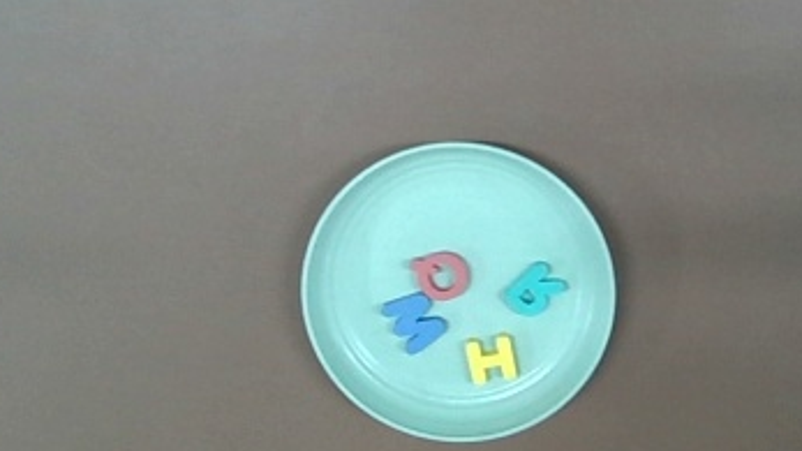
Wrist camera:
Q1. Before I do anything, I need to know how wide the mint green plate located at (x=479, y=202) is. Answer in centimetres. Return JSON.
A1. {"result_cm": 20.2}

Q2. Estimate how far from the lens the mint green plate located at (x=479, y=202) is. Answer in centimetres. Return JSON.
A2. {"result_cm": 57.9}

